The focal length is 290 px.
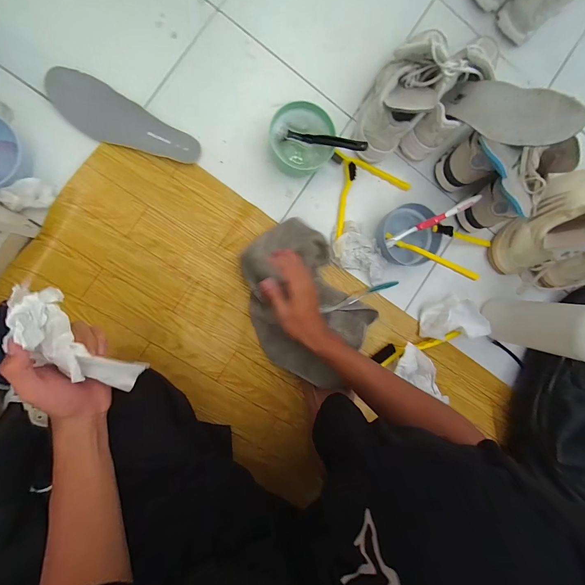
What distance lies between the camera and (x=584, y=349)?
43.3cm

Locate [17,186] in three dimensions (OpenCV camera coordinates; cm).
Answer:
(-41.5, -15.9, 44.0)

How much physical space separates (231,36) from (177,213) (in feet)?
1.061

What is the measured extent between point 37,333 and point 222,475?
0.313 metres

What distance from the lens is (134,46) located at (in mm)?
487

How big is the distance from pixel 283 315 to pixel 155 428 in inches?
9.27

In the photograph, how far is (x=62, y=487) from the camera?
29.9 centimetres

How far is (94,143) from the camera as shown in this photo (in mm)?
485

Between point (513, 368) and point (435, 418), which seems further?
point (513, 368)

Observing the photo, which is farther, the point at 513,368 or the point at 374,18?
the point at 513,368

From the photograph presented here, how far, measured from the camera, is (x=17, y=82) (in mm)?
455

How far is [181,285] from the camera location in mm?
514

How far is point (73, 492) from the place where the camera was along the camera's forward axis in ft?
0.982

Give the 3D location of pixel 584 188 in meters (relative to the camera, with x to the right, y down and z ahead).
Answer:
(0.557, -0.198, 0.562)

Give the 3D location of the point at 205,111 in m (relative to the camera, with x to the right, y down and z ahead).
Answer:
(-0.151, -0.314, 0.505)

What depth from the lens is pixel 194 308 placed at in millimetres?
521

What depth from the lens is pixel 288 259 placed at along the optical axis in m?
0.490

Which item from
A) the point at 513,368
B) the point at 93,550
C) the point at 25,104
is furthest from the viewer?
the point at 513,368

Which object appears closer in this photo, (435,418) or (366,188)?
(435,418)

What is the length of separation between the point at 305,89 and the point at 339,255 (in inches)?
11.95

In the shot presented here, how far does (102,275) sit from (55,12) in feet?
1.412

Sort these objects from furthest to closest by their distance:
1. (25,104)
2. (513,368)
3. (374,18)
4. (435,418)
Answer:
(513,368)
(374,18)
(25,104)
(435,418)

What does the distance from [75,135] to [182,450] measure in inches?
20.61
